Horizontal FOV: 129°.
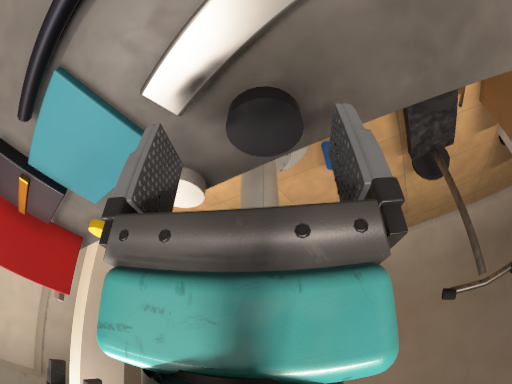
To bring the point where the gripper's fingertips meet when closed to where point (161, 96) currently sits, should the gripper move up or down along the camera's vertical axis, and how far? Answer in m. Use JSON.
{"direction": "up", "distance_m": 0.028}

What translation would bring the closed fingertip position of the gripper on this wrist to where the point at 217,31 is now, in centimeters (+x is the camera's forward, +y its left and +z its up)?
(-3.2, 1.5, 5.0)

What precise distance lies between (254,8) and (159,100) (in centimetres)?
8.2

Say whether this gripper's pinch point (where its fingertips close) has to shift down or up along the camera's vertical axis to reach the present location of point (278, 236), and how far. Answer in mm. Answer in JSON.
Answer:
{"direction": "down", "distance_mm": 45}

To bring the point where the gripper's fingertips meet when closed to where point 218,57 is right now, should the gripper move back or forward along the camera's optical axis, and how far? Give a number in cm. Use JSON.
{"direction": "back", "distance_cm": 1.9}

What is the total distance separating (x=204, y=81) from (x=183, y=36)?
0.031 m

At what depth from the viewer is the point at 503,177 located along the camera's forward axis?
139.4cm

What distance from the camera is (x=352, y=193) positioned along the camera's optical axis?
0.307ft

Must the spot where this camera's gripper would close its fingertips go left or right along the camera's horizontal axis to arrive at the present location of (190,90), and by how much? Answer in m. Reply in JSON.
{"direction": "left", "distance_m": 0.036}

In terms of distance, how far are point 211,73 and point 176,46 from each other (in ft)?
0.086

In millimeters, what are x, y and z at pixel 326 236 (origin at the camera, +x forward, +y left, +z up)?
(62, -20, -13)

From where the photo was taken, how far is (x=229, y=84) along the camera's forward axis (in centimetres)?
13.1

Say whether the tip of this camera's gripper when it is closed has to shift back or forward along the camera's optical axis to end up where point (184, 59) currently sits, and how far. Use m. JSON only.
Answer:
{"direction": "back", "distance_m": 0.020}

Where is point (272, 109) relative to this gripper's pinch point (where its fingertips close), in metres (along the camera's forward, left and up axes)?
(0.005, -0.014, 0.018)

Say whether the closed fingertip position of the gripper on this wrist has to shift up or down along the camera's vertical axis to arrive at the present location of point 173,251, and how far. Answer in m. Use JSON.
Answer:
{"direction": "down", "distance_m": 0.051}

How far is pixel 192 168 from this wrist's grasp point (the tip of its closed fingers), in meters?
0.092

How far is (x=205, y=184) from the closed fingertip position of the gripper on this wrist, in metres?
0.105

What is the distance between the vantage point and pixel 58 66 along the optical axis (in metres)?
0.099

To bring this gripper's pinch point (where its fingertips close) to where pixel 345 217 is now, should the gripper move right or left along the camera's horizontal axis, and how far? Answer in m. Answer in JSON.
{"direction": "right", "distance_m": 0.031}

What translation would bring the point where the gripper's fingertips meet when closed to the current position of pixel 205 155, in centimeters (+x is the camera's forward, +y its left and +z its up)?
(5.9, 3.8, -0.2)
